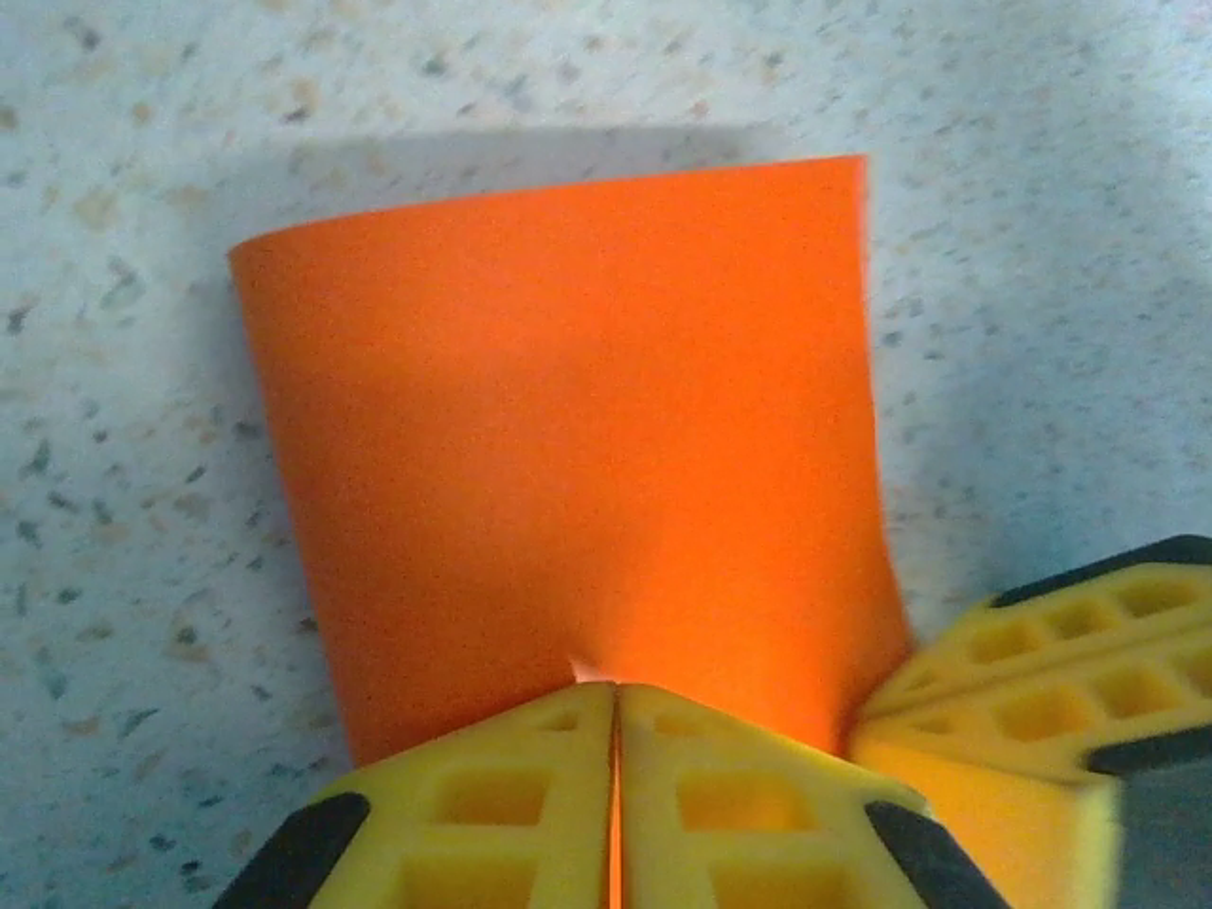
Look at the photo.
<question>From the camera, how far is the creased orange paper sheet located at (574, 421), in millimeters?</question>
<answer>roughly 96 mm</answer>
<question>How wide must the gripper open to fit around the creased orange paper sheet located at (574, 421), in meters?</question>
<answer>roughly 0.062 m</answer>
